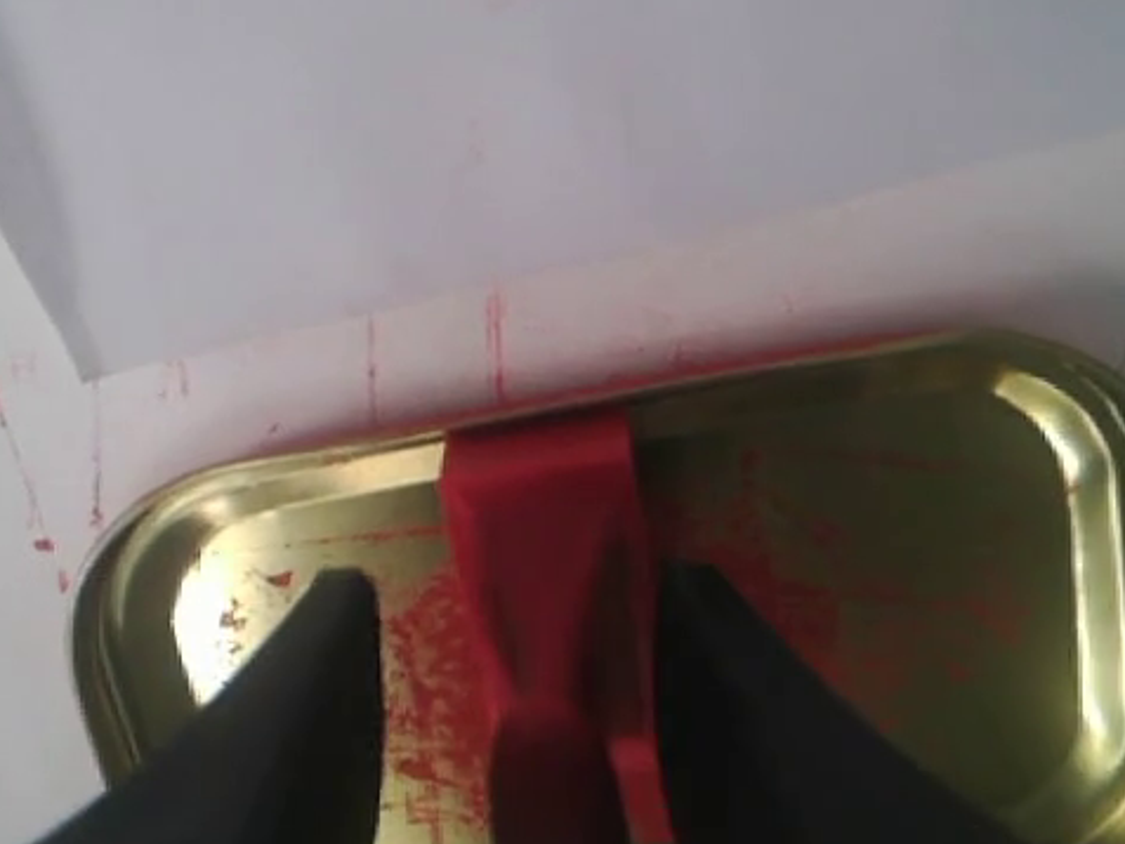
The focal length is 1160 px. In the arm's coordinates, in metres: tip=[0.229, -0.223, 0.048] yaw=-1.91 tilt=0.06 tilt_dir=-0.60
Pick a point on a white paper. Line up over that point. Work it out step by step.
White paper: pixel (270, 76)
Where the gripper would land: (515, 650)
Gap right in the image ~ -0.027 m
Gap up in the image ~ 0.055 m
Image right, in the arm's axes = (cos(yaw), sin(yaw)) = (cos(-1.91), sin(-1.91)) = (-0.333, -0.943)
Image up, in the arm's axes = (-sin(yaw), cos(yaw)) = (0.943, -0.333)
Move = gap right * image right + gap up * image up = -0.027 * (-0.333, -0.943) + 0.055 * (0.943, -0.333) = (0.061, 0.007) m
Goal = tip + move = (0.229, -0.223) + (0.061, 0.007) = (0.290, -0.216) m
Distance to move = sqrt(0.061**2 + 0.007**2) = 0.061 m
Lined up already (within 0.02 m)? 0.061 >= 0.02, so no
